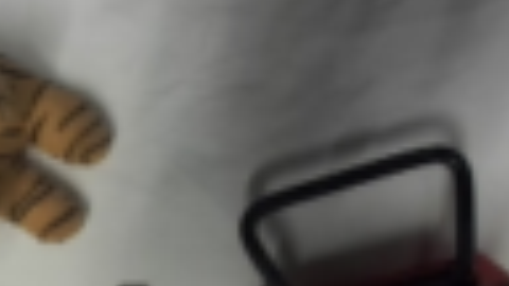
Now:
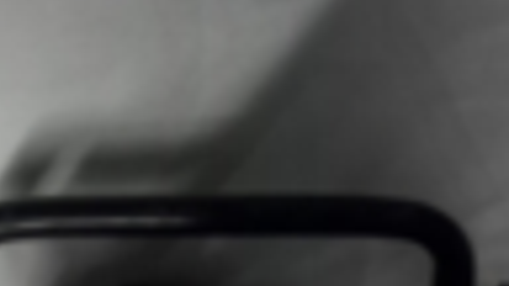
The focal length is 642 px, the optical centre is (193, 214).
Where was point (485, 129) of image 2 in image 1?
[462, 126]
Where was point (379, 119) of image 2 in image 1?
[410, 137]
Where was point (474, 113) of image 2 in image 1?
[454, 121]
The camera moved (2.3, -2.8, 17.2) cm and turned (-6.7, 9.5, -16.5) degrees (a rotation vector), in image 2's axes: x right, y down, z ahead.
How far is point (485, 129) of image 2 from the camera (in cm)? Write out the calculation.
In image 1: (462, 126)
Lens distortion: small
With the camera's turn undone = (462, 126) rotated by (6.7, -9.5, 16.5) degrees = (372, 119)
Shift in x = 372 - 485 = -113 px
Pixels from centre = 372 - 193 = 179 px
Depth = (focal length * move right - pixels from centre * move ahead) / shift = (642 * 2.3 - 179 * 17.2) / (-113) = (1476.6 - 3078.8) / (-113) = -1602.2 / (-113) = 14.2 cm
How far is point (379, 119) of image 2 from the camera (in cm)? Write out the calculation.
In image 1: (410, 137)
Lens distortion: small
With the camera's turn undone = (410, 137) rotated by (6.7, -9.5, 16.5) degrees = (323, 114)
Shift in x = 323 - 379 = -56 px
Pixels from centre = 323 - 193 = 130 px
Depth = (focal length * move right - pixels from centre * move ahead) / shift = (642 * 2.3 - 130 * 17.2) / (-56) = (1476.6 - 2236) / (-56) = -759.4 / (-56) = 13.6 cm
